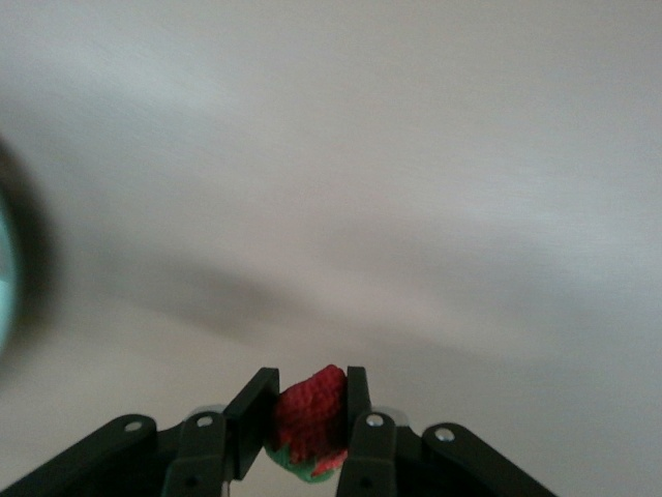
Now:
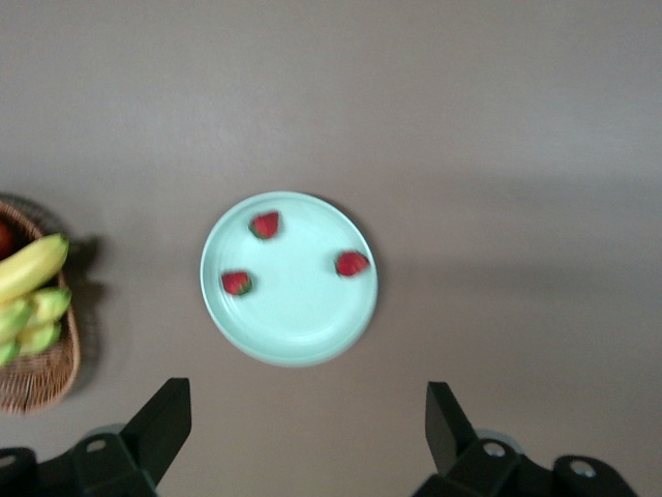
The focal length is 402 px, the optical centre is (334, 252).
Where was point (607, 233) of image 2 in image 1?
[470, 329]
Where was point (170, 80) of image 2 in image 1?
out of view
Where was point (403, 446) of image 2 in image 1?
out of view
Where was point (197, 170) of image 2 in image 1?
out of view
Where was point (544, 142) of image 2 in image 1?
[399, 133]
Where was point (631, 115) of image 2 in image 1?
[555, 132]
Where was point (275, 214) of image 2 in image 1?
out of view
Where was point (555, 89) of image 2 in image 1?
[439, 40]
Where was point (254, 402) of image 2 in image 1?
out of view
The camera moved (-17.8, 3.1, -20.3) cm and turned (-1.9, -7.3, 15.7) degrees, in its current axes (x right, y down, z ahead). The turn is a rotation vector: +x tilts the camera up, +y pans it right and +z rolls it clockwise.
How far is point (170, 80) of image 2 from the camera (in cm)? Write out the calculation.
In image 1: out of view, so can't triangulate
Depth by eye: about 43.1 cm
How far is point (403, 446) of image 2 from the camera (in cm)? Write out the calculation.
In image 1: out of view, so can't triangulate
Depth by eye: about 51.5 cm
